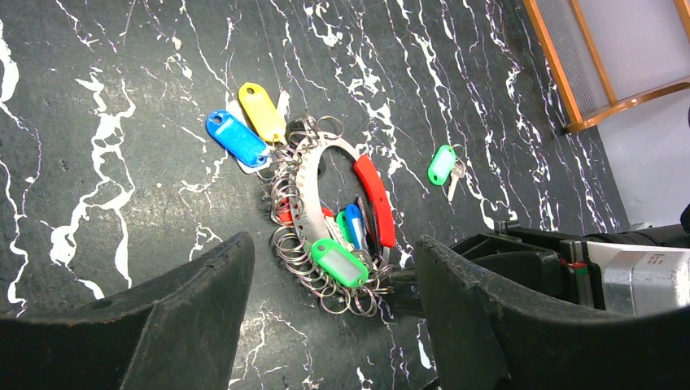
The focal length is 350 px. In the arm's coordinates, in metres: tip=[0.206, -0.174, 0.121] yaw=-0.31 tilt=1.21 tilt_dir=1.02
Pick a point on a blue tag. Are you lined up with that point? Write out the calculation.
Blue tag: pixel (229, 130)
Going straight down, the gripper lands at: (247, 259)
Gap right in the picture: about -0.023 m
Gap up in the picture: about 0.084 m
Picture right, in the arm's axes = (cos(yaw), sin(yaw)) = (cos(-0.31), sin(-0.31)) = (0.952, -0.305)
Picture up, in the arm's axes = (-sin(yaw), cos(yaw)) = (0.305, 0.952)
Move = gap right * picture right + gap up * picture up = -0.023 * (0.952, -0.305) + 0.084 * (0.305, 0.952) = (0.004, 0.087) m
Target = tip + move = (0.206, -0.174) + (0.004, 0.087) = (0.210, -0.087) m
Length of the move = sqrt(0.004^2 + 0.087^2) = 0.087 m
Lined up (within 0.02 m)? 0.087 >= 0.02, so no
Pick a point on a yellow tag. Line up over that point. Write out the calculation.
Yellow tag: pixel (267, 119)
Going straight down, the gripper lands at: (247, 259)
Gap right in the picture: about 0.003 m
Gap up in the picture: about 0.101 m
Picture right, in the arm's axes = (cos(yaw), sin(yaw)) = (cos(-0.31), sin(-0.31)) = (0.952, -0.305)
Picture up, in the arm's axes = (-sin(yaw), cos(yaw)) = (0.305, 0.952)
Move = gap right * picture right + gap up * picture up = 0.003 * (0.952, -0.305) + 0.101 * (0.305, 0.952) = (0.034, 0.095) m
Target = tip + move = (0.206, -0.174) + (0.034, 0.095) = (0.240, -0.079) m
Length of the move = sqrt(0.034^2 + 0.095^2) = 0.101 m
Lined up before the move (within 0.02 m)? 0.101 >= 0.02, so no
